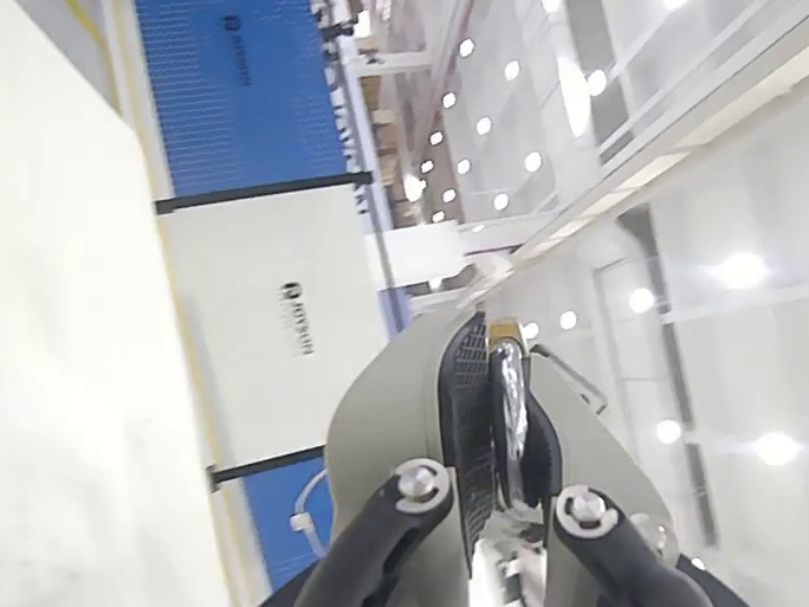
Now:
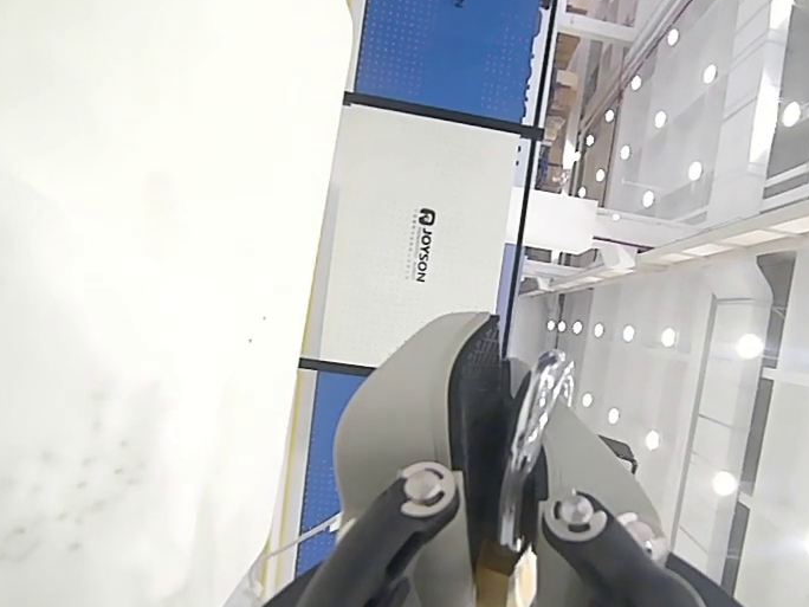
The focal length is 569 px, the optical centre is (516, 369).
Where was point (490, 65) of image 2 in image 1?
[303, 129]
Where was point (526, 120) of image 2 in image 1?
[355, 167]
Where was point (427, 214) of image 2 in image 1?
[292, 288]
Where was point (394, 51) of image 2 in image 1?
[200, 146]
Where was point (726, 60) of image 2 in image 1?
[522, 54]
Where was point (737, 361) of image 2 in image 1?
[636, 318]
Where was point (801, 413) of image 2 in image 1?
[708, 341]
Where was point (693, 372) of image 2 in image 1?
[602, 342]
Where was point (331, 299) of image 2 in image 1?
[230, 403]
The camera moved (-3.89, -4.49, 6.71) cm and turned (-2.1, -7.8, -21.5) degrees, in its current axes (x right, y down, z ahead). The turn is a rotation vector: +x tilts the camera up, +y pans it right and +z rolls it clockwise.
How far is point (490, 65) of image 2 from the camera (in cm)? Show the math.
Same point in image 1: (303, 129)
Lens distortion: small
Without the rotation = (303, 129) rotated by (2.1, 7.8, 21.5) degrees = (486, 65)
Disparity in x = 486 - 490 = -4 px, too small to triangulate
Depth by eye: about 294.5 cm
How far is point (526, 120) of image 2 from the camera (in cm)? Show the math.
Same point in image 1: (355, 167)
Lens distortion: small
Without the rotation = (355, 167) rotated by (2.1, 7.8, 21.5) degrees = (520, 117)
Disparity in x = 520 - 526 = -6 px, too small to triangulate
Depth by eye: about 300.1 cm
